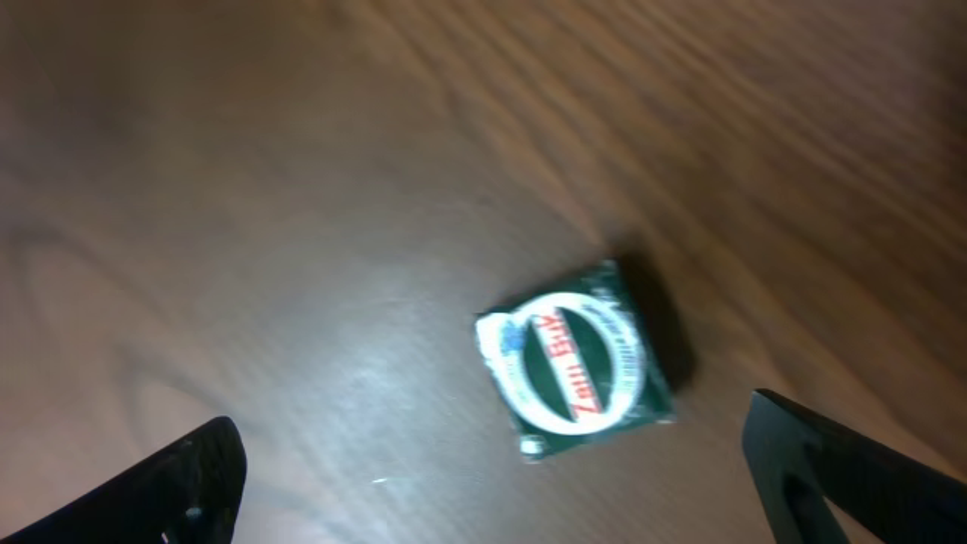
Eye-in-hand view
> The dark green shrink-wrapped box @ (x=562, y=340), left or right of the fingertips, and how much in mm? No need to be exact. Format: JSON Positive means right.
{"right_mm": 32}
> After a 200 millimetres push forward along its pointing axis, is the end effector still shy of the dark green shrink-wrapped box? Format: JSON
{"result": false}
